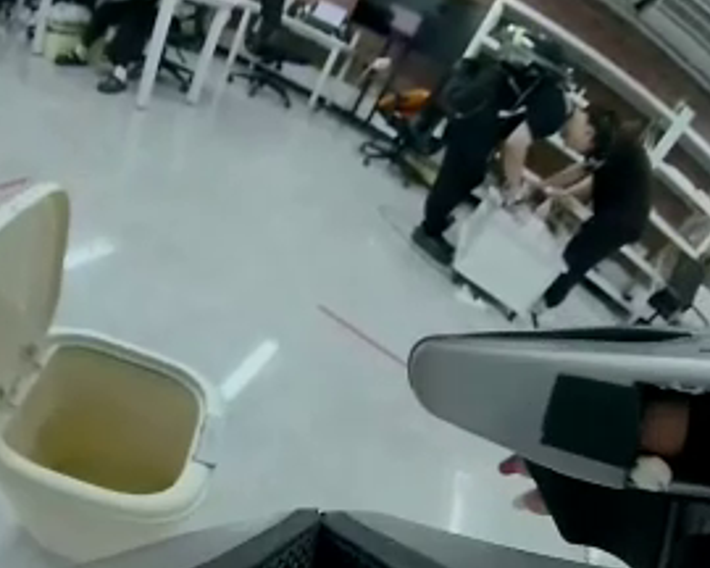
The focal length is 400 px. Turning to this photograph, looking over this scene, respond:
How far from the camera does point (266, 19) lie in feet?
9.478

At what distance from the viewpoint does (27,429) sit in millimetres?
391

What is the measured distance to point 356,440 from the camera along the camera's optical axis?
3.359 ft

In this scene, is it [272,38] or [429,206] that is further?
[272,38]

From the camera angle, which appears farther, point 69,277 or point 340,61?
point 340,61

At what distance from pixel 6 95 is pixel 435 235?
2.397 m

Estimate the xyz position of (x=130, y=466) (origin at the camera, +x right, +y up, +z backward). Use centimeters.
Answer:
(-37.8, -30.9, -56.6)

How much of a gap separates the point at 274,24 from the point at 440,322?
8.999 ft

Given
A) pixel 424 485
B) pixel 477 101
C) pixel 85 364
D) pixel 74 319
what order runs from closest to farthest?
pixel 85 364, pixel 74 319, pixel 424 485, pixel 477 101

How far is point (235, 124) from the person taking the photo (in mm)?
2377

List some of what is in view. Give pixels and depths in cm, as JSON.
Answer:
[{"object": "bin", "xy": [93, 448], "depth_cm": 55.0}]

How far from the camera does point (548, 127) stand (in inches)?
72.53

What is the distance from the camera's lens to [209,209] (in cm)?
151.7

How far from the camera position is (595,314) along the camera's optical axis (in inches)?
129.44

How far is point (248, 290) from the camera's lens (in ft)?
4.148

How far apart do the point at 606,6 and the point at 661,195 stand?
6.134 feet

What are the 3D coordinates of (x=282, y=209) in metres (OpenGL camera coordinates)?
(-0.331, 0.353, -1.820)

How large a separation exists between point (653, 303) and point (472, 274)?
2.577 metres
